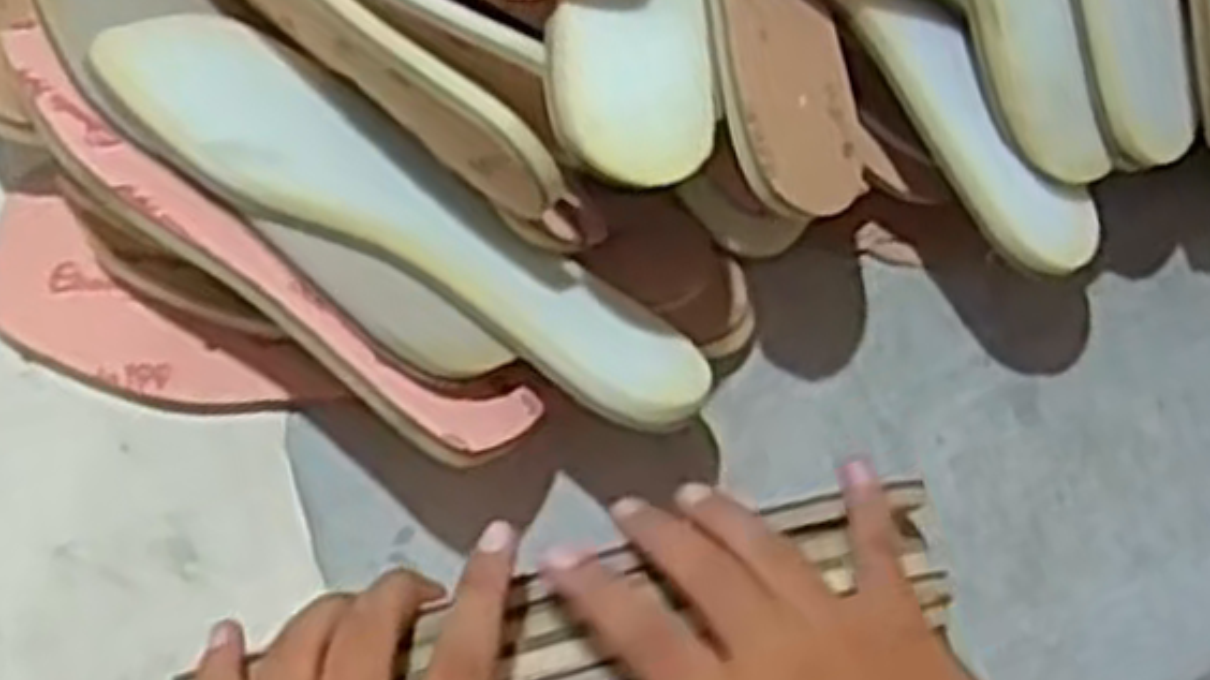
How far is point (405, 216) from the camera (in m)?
0.529
